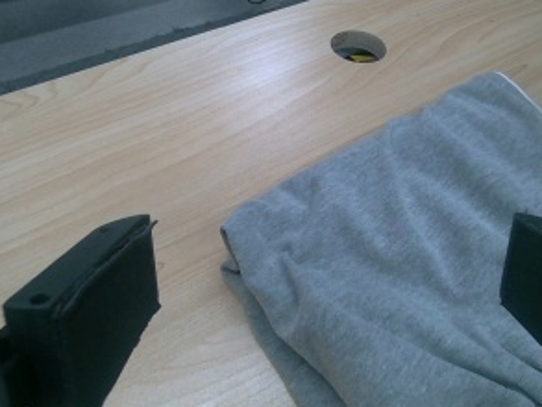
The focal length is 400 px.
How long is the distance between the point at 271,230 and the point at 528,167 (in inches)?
5.37

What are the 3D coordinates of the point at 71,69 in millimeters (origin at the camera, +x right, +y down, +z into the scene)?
(-615, -413, 1259)

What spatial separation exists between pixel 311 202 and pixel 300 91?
136mm

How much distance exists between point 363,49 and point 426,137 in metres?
0.182

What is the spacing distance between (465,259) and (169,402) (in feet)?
0.495

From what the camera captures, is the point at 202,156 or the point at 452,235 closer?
the point at 452,235

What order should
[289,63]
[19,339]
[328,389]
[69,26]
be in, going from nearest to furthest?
1. [19,339]
2. [328,389]
3. [289,63]
4. [69,26]

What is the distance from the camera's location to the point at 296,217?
0.671 feet

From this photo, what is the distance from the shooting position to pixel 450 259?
7.37 inches

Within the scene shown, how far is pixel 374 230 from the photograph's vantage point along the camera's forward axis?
19.6 cm

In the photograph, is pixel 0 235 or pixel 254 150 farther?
pixel 254 150

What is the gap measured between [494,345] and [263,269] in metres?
0.102

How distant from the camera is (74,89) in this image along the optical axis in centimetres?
30.3

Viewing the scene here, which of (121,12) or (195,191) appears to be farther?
(121,12)

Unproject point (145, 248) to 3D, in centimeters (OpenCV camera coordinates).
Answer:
(-2.8, 1.0, 9.1)

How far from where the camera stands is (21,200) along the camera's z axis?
0.794 feet

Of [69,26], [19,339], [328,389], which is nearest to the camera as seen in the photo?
[19,339]

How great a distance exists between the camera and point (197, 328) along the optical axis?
200 millimetres

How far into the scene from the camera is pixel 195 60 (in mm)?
329

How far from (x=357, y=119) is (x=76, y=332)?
10.32 inches

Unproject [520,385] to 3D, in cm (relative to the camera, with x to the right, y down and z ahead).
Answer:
(9.2, 6.8, 14.3)

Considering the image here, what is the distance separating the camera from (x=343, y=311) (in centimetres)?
16.3

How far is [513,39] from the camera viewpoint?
37.0 cm
